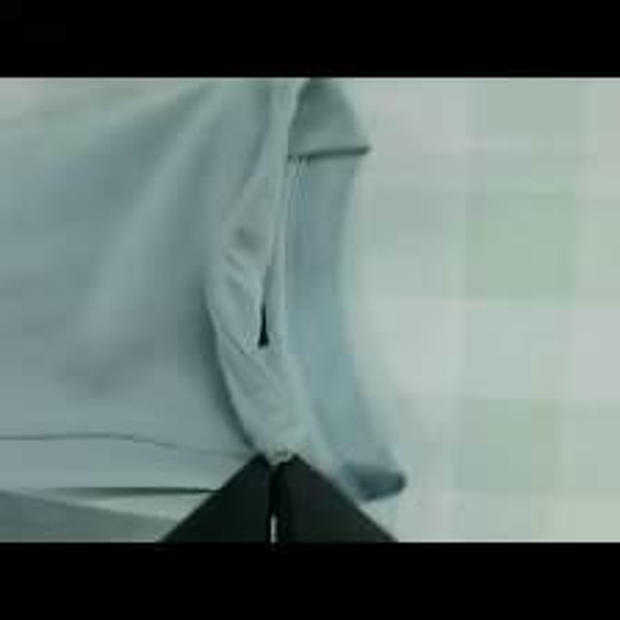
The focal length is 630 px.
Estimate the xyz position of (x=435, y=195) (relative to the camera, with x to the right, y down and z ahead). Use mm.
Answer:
(65, -58, 246)

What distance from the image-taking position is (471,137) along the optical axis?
0.791 feet

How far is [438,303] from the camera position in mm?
254

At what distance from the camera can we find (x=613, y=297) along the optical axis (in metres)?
0.248

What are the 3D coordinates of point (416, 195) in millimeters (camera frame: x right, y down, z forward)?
(57, -58, 247)

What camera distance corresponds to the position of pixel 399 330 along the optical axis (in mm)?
256

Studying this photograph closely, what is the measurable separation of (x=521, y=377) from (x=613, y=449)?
0.048 meters

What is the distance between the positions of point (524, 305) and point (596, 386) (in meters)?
0.044

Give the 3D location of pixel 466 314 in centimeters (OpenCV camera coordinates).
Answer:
(7.9, -1.2, 25.4)

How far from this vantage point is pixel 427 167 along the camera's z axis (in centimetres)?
24.4

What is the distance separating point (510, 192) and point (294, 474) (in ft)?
0.480

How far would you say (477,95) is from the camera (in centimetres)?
23.8

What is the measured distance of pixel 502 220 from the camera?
246mm

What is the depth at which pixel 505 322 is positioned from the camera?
254mm

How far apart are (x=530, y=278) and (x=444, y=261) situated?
34mm

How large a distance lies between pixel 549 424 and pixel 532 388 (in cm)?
1.7

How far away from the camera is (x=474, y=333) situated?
0.255 metres
